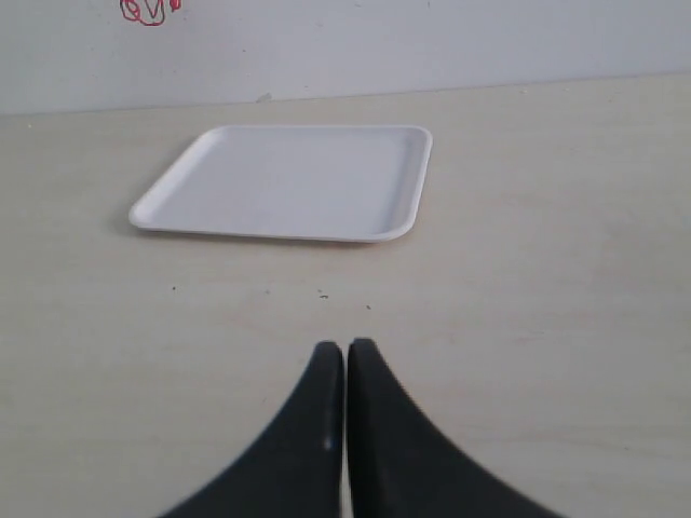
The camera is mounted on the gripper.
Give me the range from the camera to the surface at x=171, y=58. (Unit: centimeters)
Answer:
67.5
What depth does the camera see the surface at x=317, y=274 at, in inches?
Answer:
16.0
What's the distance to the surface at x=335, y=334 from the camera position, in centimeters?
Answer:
35.7
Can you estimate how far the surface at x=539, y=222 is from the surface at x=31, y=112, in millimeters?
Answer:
686
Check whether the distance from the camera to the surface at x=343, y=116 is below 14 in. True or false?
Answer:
False.
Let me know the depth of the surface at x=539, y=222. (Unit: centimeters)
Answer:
43.0
